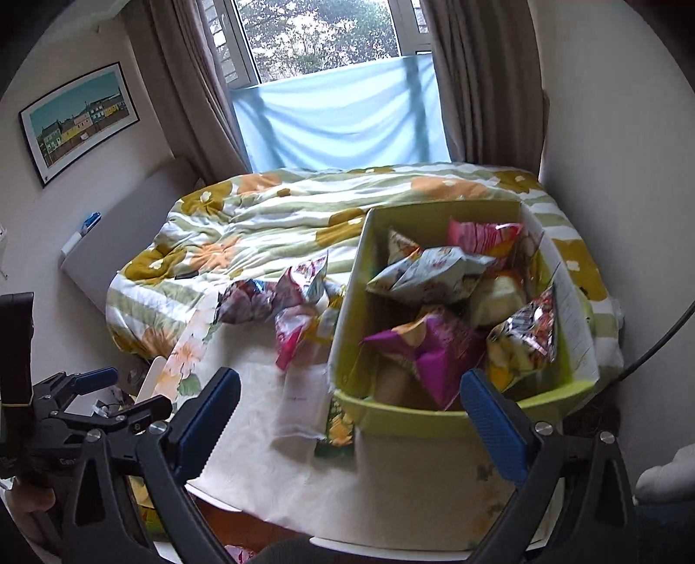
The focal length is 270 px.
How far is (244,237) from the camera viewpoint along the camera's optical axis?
42.77 inches

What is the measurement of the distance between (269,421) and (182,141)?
178.9cm

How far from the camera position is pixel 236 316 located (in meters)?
0.430

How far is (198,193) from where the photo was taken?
123.2cm

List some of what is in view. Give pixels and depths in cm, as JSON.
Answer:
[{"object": "pink striped bag", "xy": [482, 236], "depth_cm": 33.5}, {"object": "yellow-green cardboard box", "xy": [417, 417], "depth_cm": 19.3}]

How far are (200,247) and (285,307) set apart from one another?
0.919 metres

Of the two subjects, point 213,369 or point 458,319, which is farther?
point 213,369

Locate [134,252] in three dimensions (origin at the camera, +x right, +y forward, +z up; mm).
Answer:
(-1084, 1011, 220)

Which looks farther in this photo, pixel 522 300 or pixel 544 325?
pixel 522 300

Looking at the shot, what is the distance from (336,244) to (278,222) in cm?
35.3

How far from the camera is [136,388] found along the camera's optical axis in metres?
0.968

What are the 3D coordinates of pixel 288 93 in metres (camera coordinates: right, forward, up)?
(-0.356, 1.210, 1.193)

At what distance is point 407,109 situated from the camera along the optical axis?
1195mm

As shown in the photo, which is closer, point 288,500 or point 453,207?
point 288,500

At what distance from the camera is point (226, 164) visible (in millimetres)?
1400

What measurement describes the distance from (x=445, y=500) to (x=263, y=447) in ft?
0.798

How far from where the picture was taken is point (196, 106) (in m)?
1.068

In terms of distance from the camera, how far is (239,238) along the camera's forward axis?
1.092 m
